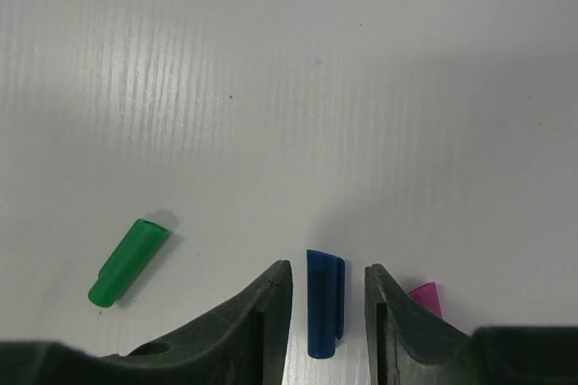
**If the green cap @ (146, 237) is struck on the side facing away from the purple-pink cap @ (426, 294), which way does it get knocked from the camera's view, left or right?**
right

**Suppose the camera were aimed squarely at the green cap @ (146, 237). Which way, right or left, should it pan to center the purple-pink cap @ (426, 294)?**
right

